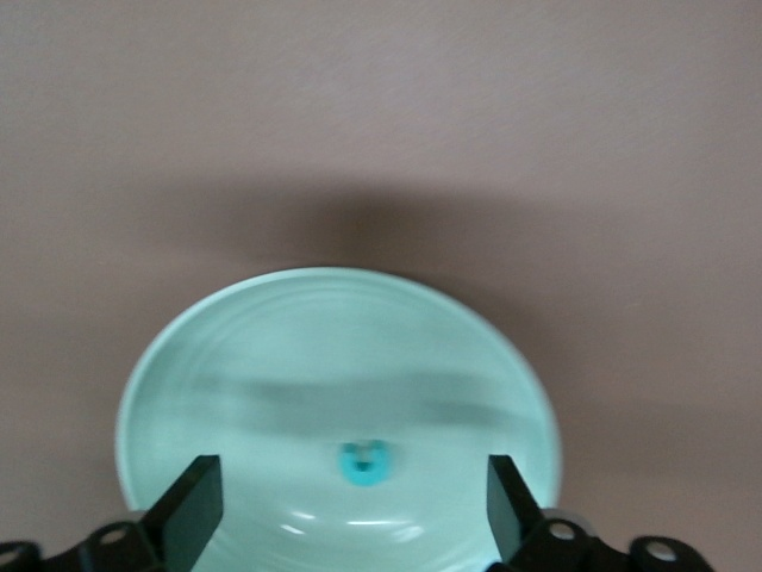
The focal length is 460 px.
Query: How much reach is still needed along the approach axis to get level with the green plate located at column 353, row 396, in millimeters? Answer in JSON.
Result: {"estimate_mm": 55}
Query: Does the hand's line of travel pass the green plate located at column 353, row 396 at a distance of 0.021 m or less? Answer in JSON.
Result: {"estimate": true}
